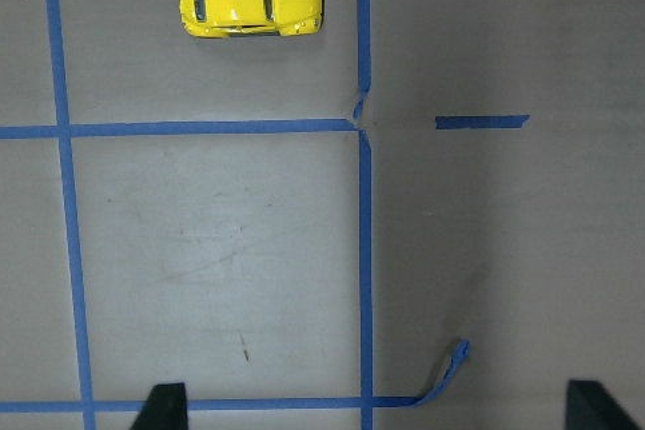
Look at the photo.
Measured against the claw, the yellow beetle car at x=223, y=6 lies left.
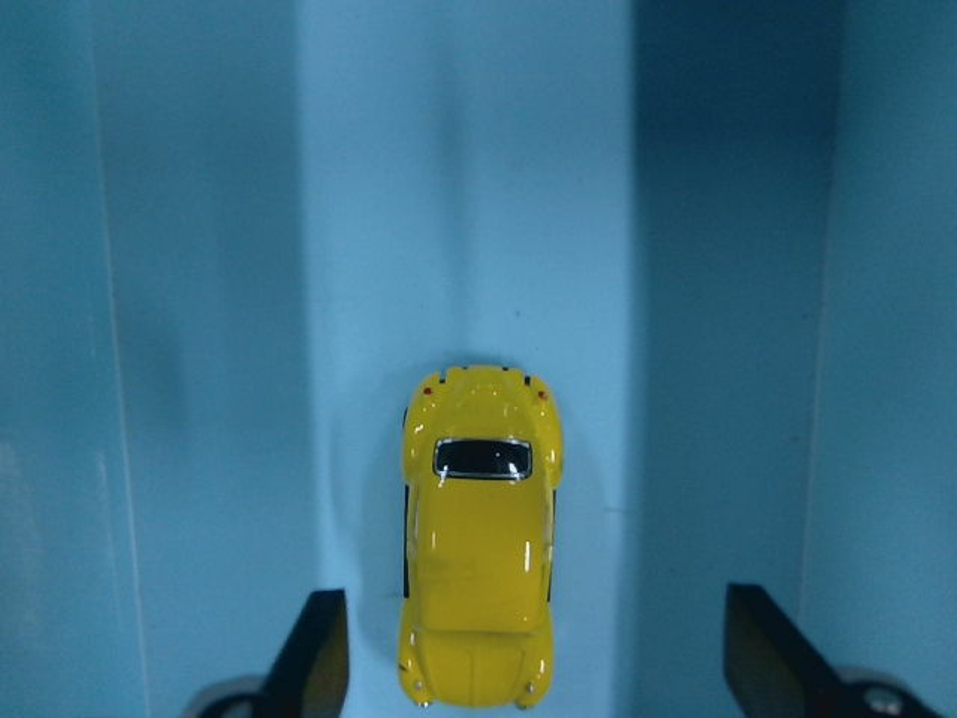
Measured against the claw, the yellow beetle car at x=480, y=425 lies left.
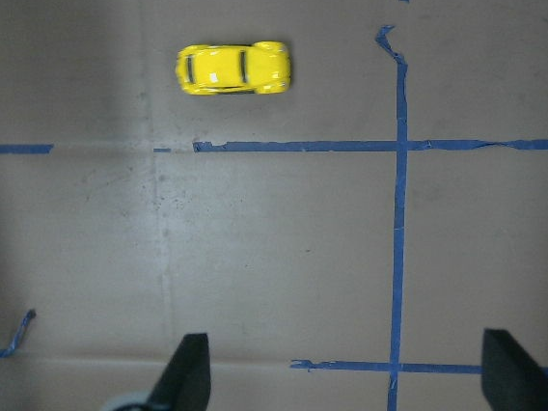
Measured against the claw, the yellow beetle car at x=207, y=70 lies left.
